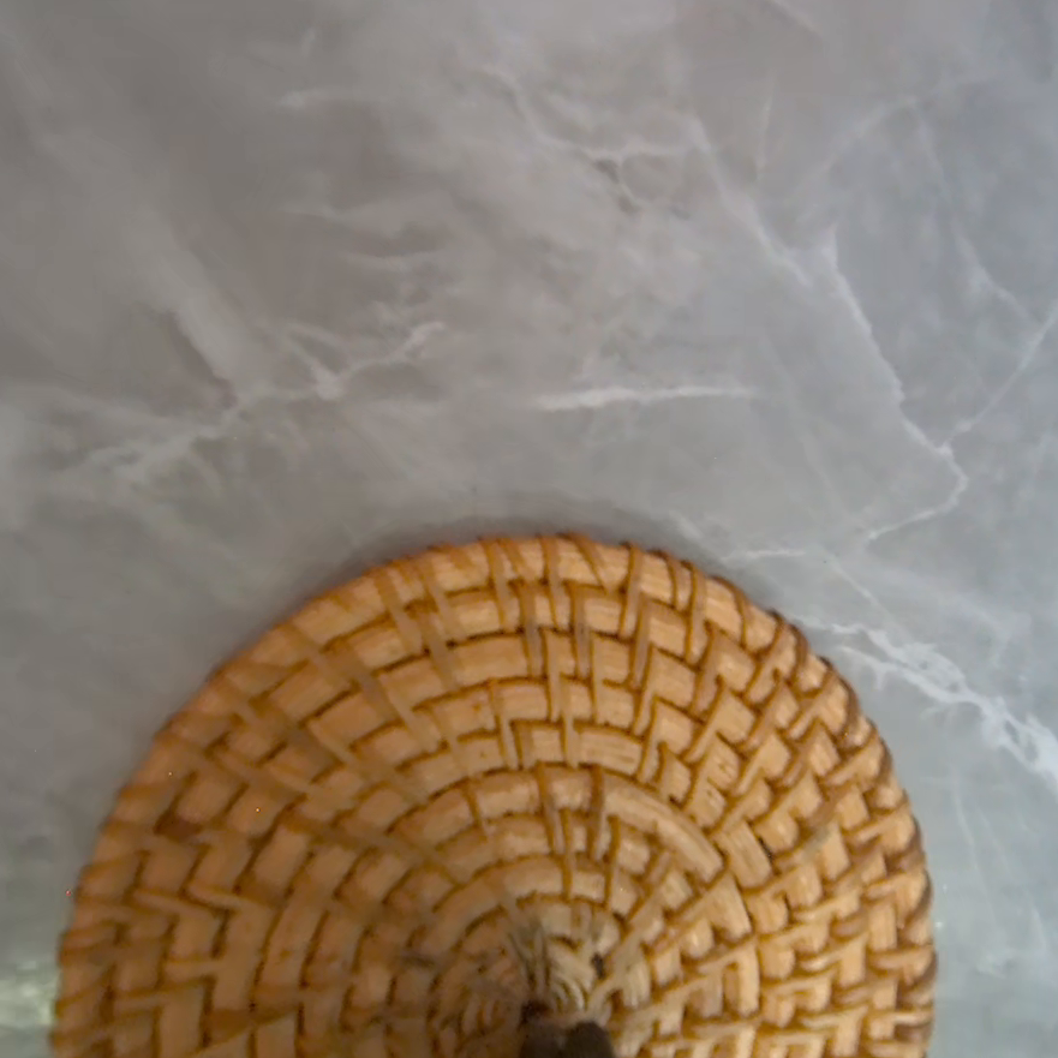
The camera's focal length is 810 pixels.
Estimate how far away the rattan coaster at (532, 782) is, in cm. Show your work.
Physical size ≈ 10.7 cm
Opposite edges: (62, 948), (928, 933)
Size in pixels = √((928 - 62)² + (948 - 933)²) = 866 px
Depth = focal length × physical size / size in pixels = 810 × 10.7 / 866 = 10.0 cm
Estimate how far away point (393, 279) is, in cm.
9.5
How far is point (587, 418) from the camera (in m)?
0.10
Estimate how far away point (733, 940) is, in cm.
10.1
